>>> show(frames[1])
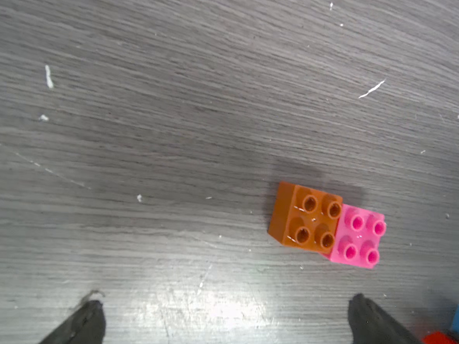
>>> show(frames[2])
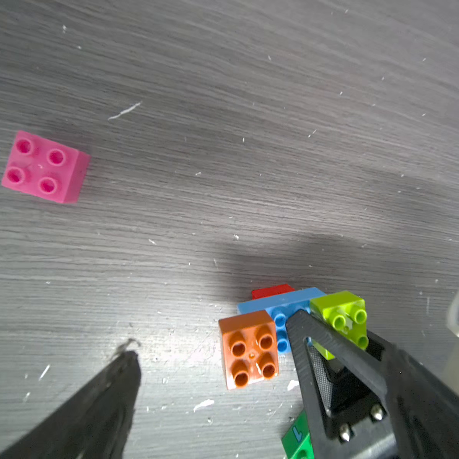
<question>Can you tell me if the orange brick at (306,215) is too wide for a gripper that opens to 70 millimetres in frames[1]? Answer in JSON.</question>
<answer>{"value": false}</answer>
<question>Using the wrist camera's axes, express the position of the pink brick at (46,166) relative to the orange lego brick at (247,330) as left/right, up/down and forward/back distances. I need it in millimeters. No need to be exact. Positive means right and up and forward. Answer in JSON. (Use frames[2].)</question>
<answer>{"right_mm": -119, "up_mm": 92, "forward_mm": -3}</answer>
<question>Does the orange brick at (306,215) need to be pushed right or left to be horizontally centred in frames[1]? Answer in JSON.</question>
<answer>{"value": "left"}</answer>
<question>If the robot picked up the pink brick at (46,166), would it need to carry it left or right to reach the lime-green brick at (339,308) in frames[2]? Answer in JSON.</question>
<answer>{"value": "right"}</answer>
